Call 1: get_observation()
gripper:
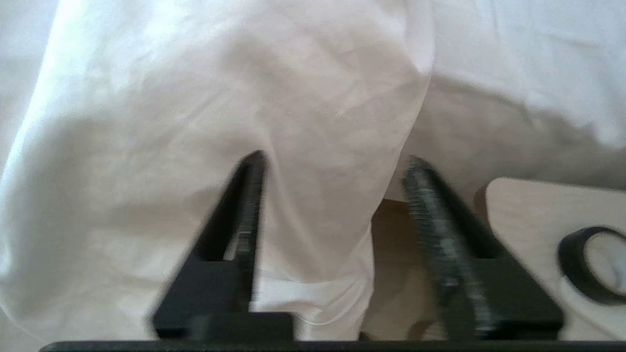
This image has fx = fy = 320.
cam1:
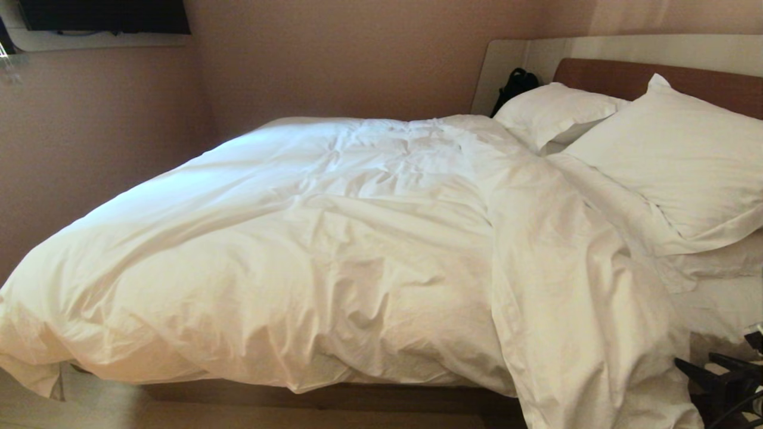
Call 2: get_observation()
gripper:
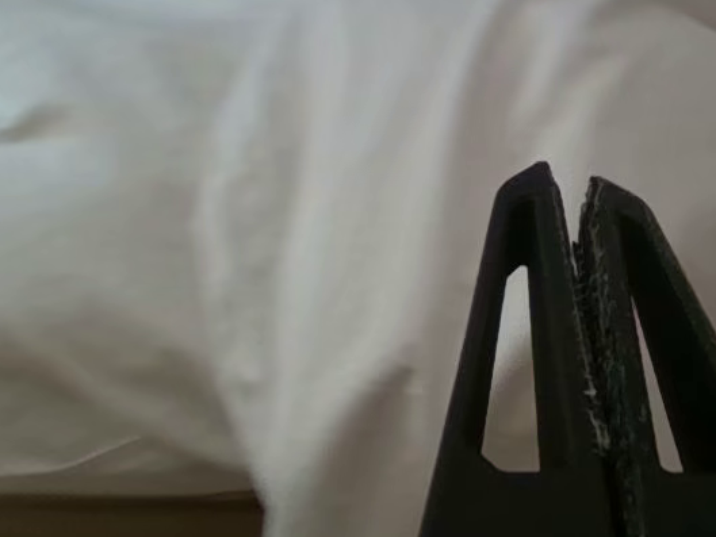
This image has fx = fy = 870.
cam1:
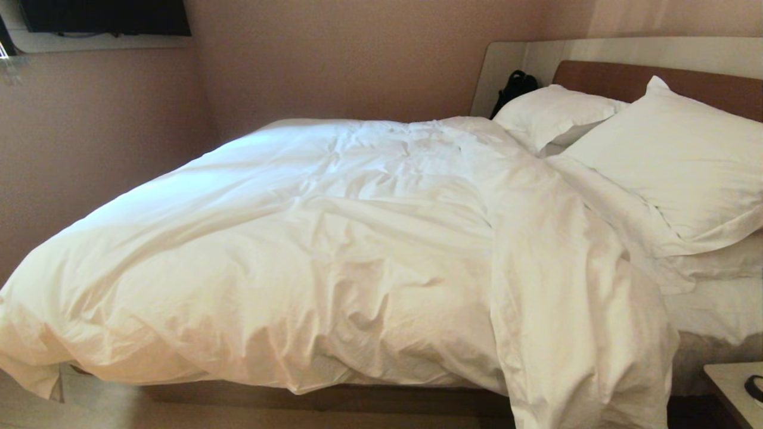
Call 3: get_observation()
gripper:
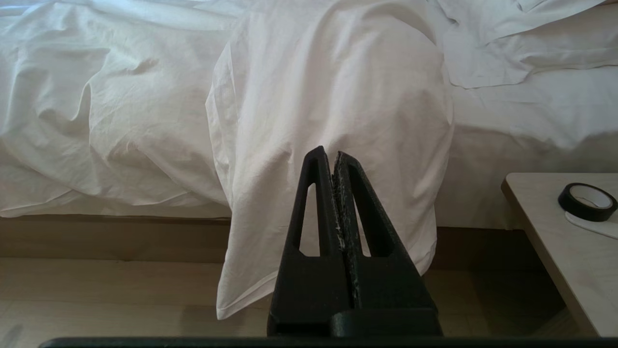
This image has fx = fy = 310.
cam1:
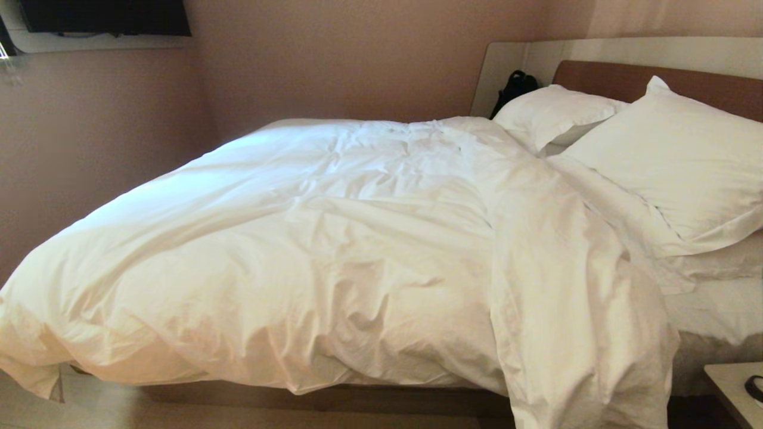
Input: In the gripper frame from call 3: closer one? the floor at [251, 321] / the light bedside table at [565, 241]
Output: the light bedside table
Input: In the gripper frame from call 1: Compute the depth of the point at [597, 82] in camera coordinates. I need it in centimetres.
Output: approximately 27.7 cm
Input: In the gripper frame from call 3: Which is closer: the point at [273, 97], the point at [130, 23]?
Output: the point at [273, 97]
